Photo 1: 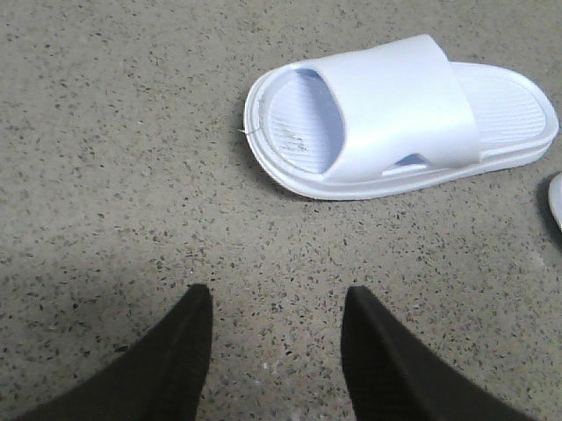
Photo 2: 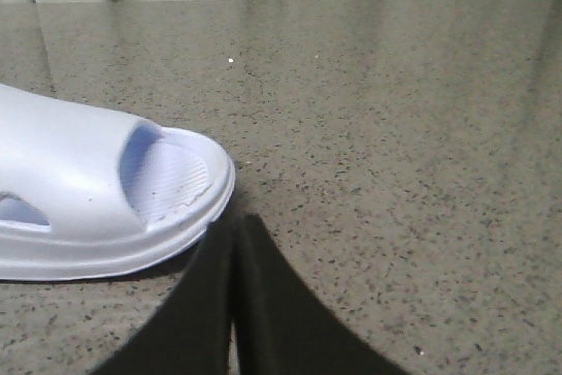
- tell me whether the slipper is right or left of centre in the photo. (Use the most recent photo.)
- Left.
